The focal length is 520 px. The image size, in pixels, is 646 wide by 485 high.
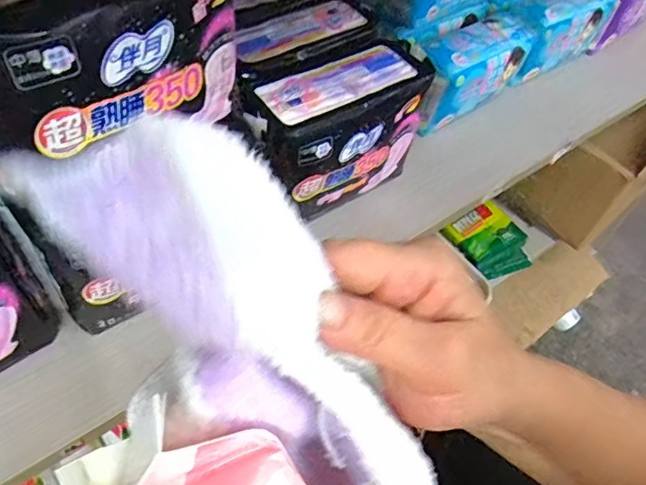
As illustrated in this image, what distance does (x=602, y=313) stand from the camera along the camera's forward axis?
1.39 m

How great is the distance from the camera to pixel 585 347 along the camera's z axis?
4.366 feet

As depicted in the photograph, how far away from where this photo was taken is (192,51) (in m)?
0.31

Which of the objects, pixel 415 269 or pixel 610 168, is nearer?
pixel 415 269

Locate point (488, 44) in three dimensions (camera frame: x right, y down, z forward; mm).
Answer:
(180, -216, 570)

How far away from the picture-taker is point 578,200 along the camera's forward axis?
89.1 centimetres

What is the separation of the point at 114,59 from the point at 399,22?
1.205 feet

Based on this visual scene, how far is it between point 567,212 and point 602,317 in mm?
616

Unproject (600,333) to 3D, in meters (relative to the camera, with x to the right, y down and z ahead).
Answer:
(0.722, 0.238, 1.361)

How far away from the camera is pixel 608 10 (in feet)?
2.26

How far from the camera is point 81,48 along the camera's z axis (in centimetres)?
25.9

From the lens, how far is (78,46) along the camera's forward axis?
257 mm

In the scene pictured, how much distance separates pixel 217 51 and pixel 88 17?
0.09m

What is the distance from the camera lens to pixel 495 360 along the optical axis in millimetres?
193

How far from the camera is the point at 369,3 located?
1.852 feet

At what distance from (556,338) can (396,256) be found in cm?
129.7

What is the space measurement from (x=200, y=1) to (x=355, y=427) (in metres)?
0.24

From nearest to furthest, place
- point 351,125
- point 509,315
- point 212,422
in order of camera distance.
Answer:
point 212,422
point 351,125
point 509,315

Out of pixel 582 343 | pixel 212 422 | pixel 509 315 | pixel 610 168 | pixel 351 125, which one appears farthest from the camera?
pixel 582 343

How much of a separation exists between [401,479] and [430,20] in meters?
0.48

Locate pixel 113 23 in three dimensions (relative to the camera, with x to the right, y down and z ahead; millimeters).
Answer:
(-105, -110, 263)

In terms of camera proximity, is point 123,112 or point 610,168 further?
point 610,168
